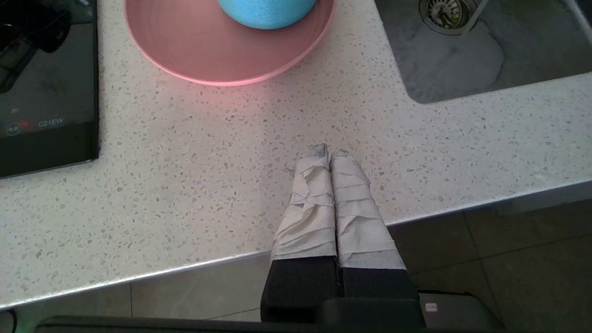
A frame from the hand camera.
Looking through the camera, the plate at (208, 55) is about 12in away.
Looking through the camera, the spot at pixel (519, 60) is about 12in away.
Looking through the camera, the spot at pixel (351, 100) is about 11in away.
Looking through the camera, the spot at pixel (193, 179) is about 11in away.
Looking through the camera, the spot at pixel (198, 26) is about 12in away.
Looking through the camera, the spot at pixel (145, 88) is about 12in away.
